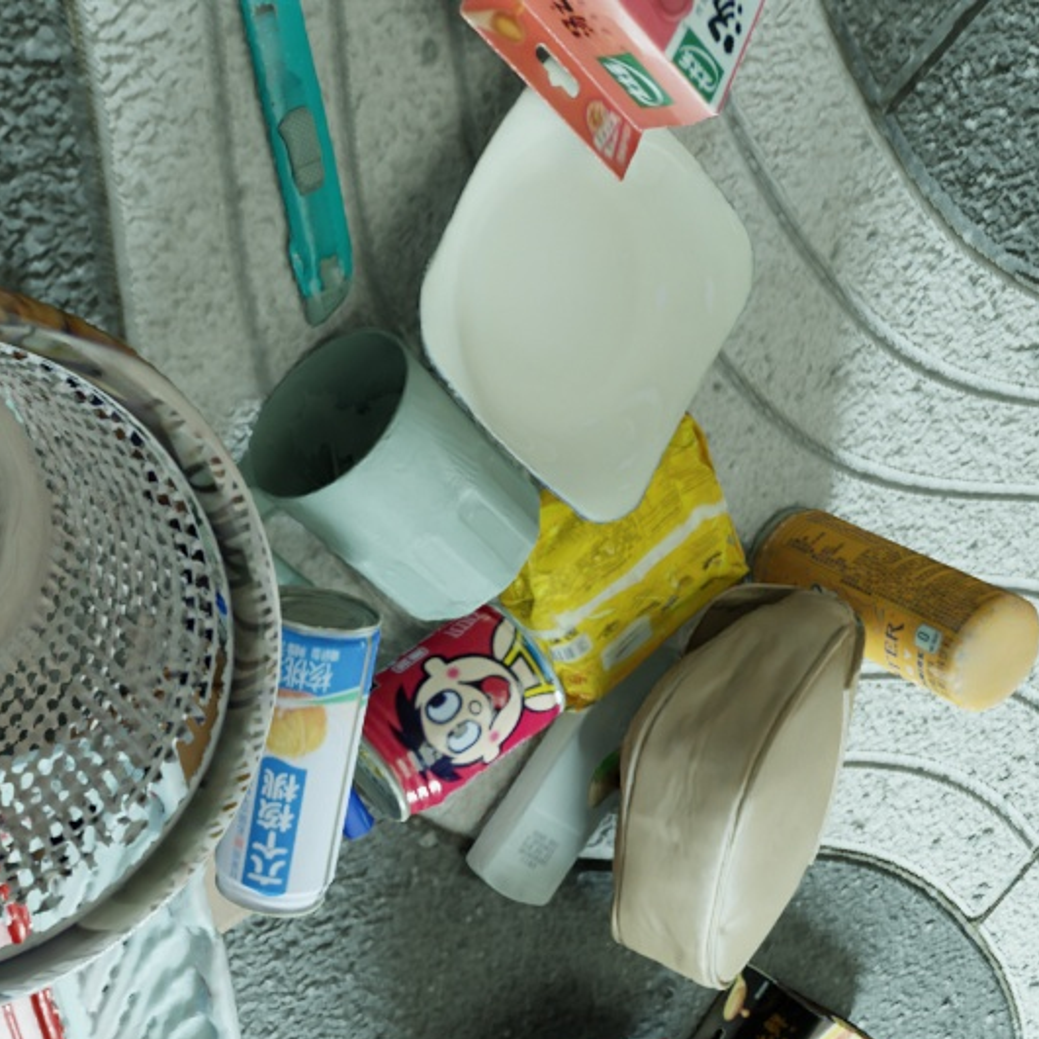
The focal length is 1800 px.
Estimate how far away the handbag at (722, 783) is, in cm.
88.6
